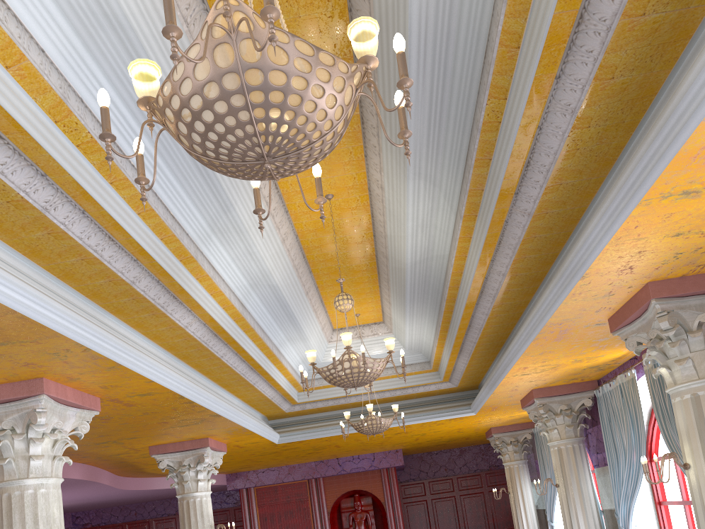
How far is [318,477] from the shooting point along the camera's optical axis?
631 inches

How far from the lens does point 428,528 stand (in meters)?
17.2

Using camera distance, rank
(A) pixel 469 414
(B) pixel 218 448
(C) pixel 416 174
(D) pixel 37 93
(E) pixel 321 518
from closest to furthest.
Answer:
(D) pixel 37 93 < (C) pixel 416 174 < (B) pixel 218 448 < (A) pixel 469 414 < (E) pixel 321 518

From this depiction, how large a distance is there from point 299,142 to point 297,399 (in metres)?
9.64

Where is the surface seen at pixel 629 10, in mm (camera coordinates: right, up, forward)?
(1324, 1164, 3303)

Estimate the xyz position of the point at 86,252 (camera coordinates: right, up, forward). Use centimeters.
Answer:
(-198, 8, 468)

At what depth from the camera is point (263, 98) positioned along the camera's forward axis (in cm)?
211

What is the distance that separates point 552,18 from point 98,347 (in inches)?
155

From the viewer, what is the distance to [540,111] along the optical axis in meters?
4.10

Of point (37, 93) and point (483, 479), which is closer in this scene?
point (37, 93)

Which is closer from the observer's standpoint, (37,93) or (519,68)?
(37,93)

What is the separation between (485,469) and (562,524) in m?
4.80

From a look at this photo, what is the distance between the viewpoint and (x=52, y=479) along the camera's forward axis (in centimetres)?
554

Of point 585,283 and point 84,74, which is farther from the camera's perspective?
point 585,283

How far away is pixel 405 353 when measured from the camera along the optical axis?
1123cm

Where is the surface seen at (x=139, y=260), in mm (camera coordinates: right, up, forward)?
(-1747, 18, 5150)

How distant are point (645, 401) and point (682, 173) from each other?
20.1ft

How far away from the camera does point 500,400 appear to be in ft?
34.0

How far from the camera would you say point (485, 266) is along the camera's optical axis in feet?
20.7

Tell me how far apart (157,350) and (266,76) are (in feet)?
17.9

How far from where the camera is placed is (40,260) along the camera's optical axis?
469 centimetres

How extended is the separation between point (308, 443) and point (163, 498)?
26.9 ft

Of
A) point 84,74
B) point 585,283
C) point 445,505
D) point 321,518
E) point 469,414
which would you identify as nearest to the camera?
point 84,74
